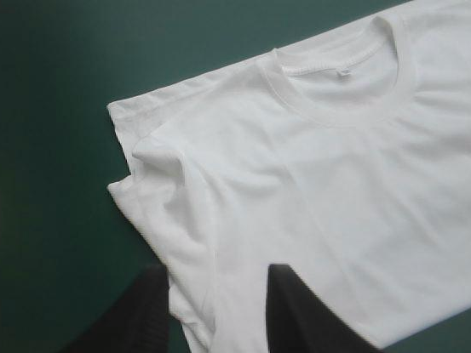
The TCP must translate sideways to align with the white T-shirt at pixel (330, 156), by 4.8 inches to the right.
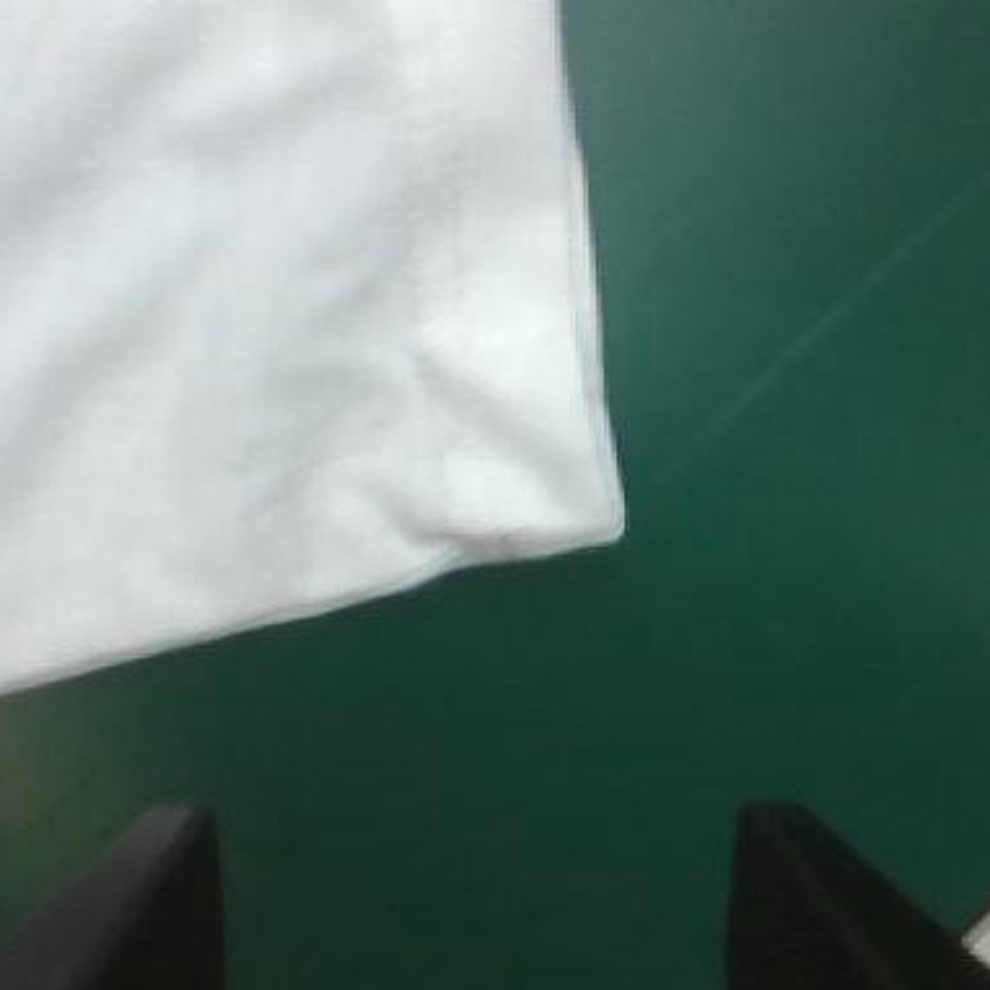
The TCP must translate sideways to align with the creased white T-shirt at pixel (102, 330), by 1.8 inches to the left.
